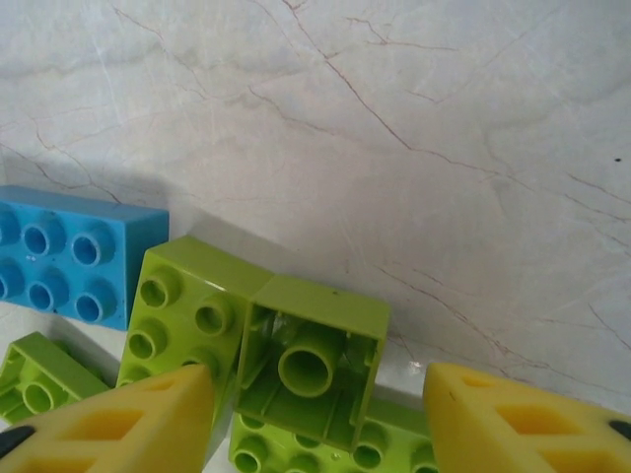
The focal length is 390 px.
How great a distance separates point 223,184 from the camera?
109 mm

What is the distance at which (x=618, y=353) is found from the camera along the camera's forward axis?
92 millimetres

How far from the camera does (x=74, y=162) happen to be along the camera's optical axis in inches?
4.77

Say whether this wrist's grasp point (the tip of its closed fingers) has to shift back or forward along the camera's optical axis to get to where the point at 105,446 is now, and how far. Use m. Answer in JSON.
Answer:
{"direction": "back", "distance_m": 0.035}

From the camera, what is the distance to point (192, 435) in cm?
7.6

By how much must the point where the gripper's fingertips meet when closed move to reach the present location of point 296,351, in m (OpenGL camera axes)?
(-0.005, 0.007, -0.004)

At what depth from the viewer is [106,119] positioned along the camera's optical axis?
0.115 meters

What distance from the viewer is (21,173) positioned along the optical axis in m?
0.128

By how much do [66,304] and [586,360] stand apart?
0.454 ft

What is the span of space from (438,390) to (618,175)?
2.43 inches

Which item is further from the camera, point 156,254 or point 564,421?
point 156,254

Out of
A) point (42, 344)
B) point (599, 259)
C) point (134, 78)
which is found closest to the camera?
point (599, 259)

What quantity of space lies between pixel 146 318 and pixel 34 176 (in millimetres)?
68

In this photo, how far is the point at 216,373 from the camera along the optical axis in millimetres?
99

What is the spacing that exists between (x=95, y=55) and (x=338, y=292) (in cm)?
9.7

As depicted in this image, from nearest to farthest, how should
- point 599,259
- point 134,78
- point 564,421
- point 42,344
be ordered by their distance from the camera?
point 564,421 < point 599,259 < point 134,78 < point 42,344

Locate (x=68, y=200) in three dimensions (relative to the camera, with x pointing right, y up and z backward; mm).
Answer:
(-72, 11, -115)

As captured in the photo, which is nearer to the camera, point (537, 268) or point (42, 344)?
point (537, 268)

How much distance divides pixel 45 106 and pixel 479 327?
14.3cm

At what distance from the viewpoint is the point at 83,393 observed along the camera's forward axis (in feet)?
0.405

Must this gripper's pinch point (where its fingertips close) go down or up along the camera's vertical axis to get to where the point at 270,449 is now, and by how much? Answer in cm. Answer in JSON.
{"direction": "down", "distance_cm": 2.6}

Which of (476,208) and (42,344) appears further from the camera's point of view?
(42,344)

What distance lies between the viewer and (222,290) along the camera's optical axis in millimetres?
95

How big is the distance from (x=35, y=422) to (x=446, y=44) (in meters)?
0.111

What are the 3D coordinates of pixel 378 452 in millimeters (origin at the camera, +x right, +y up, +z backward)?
(18, -58, -103)

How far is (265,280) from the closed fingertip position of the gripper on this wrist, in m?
0.030

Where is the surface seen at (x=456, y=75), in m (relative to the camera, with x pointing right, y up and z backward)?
(0.034, 0.038, -0.089)
